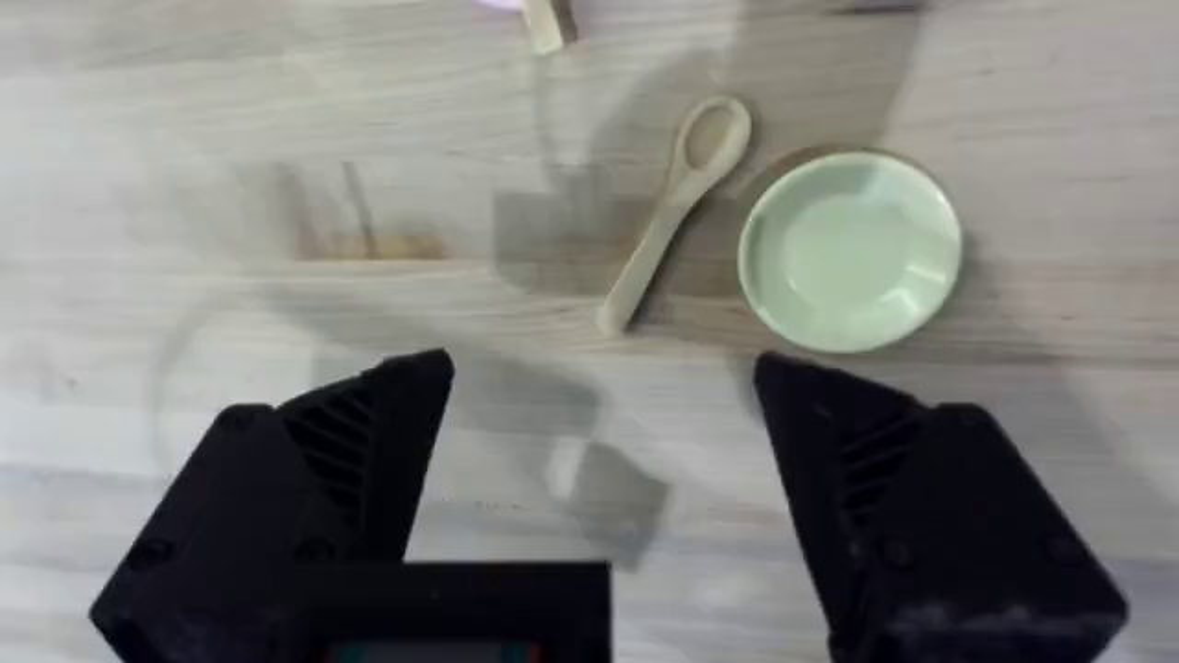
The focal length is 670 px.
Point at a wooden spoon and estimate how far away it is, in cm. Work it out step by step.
Position in the image: (673, 209)
Opposite edges: (600, 327), (737, 98)
Size in the image = sqrt((737 - 600)**2 + (327 - 98)**2) = 267 px
Physical size ~ 11.1 cm
Distance from the camera = focal length * physical size / size in the image = 670 * 11.1 / 267 = 27.9 cm
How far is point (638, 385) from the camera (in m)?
0.315
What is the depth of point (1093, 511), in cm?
29.5
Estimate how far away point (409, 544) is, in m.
0.401
